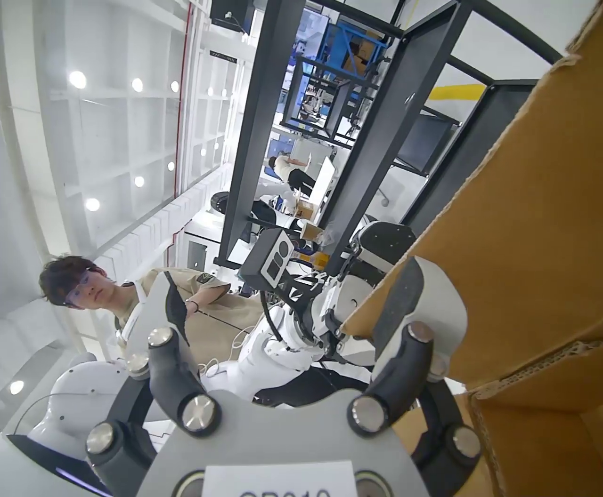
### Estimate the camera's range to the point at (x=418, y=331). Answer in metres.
0.074 m from the camera.

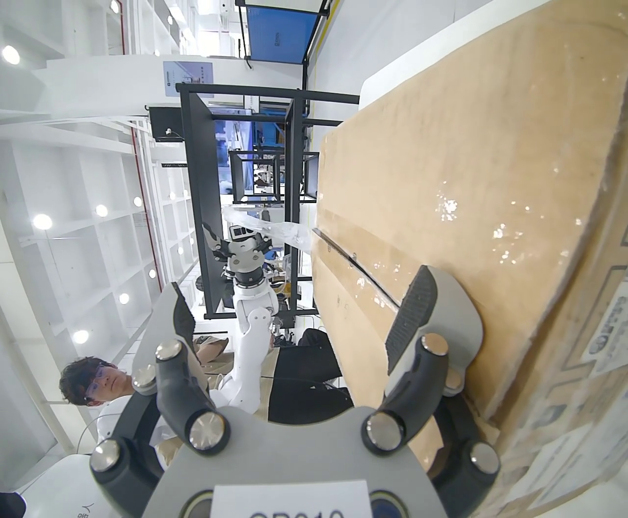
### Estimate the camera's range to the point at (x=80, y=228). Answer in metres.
3.431 m from the camera.

